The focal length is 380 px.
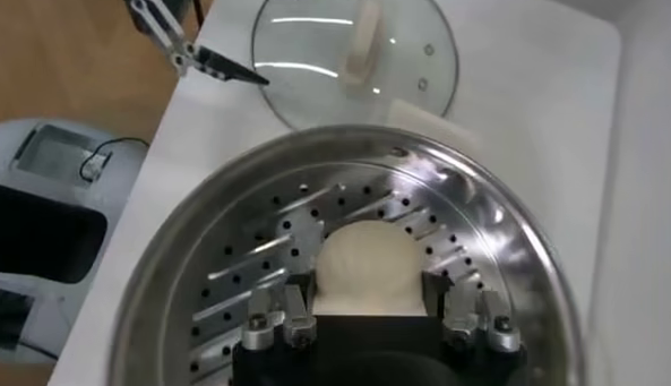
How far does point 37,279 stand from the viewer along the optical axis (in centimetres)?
88.5

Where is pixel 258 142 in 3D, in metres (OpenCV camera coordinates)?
(-0.098, -0.065, 0.487)

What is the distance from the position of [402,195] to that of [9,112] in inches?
57.82

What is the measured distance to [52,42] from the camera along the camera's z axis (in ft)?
4.268

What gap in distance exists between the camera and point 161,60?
1.338m

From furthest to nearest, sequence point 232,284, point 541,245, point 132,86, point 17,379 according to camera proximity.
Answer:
point 132,86, point 17,379, point 232,284, point 541,245

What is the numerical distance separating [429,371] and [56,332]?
1036mm

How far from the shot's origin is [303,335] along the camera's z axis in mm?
144

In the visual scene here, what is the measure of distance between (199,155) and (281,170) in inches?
9.19

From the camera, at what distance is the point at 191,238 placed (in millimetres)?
263

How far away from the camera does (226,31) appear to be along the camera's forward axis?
0.510 meters

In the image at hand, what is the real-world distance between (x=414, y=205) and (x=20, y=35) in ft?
5.188

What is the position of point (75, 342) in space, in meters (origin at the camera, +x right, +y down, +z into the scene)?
(-0.284, 0.163, 0.417)

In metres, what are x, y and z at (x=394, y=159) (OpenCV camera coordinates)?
(0.045, -0.026, 0.285)

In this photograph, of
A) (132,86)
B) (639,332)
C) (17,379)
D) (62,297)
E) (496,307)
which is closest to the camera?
(496,307)

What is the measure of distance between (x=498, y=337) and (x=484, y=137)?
416mm

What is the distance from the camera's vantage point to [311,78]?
19.73 inches

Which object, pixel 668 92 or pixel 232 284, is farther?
pixel 668 92

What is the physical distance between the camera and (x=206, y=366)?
27.8cm

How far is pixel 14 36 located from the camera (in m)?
1.288

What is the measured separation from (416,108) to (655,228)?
12.84 inches

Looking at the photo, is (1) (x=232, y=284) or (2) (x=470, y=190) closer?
(2) (x=470, y=190)

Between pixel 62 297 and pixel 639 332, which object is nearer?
pixel 639 332
